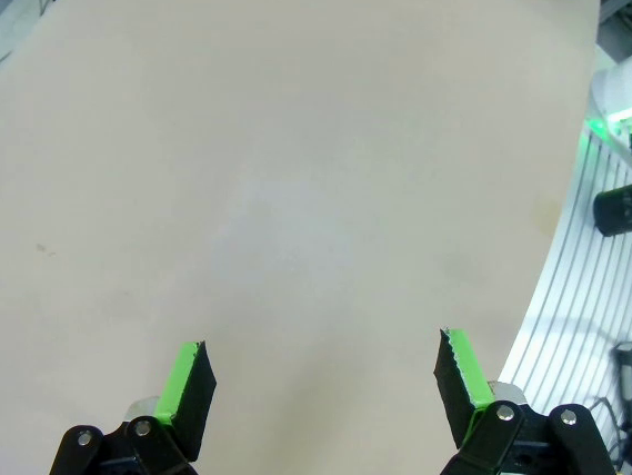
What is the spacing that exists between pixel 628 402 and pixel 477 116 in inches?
25.61

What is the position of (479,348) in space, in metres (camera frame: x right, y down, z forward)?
(0.158, 0.107, 0.359)

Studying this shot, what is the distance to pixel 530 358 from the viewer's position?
0.542 m

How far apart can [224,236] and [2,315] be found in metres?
0.223

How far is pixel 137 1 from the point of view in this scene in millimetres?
343

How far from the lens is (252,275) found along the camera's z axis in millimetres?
329

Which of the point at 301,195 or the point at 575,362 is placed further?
the point at 575,362

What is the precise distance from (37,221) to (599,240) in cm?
81.8

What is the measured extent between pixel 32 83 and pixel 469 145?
0.450m

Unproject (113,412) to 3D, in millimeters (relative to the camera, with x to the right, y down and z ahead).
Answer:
(-172, 148, 290)

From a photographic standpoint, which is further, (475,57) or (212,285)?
(475,57)

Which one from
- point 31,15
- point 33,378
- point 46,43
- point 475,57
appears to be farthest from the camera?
point 31,15

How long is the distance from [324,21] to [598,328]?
2.170 ft

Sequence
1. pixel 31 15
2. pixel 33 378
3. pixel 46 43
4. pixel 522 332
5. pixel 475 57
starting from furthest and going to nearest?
pixel 31 15, pixel 522 332, pixel 475 57, pixel 46 43, pixel 33 378

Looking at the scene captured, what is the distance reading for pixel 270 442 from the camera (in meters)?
0.311

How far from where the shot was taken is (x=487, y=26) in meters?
0.420

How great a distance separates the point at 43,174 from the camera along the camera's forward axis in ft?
1.000

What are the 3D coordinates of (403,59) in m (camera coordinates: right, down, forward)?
(0.092, -0.186, 0.387)

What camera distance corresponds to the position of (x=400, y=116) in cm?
37.6

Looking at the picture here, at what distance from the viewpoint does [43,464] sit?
26.6cm

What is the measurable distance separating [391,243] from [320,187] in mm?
80

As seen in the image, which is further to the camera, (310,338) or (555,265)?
(555,265)

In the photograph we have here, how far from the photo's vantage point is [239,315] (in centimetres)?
32.3
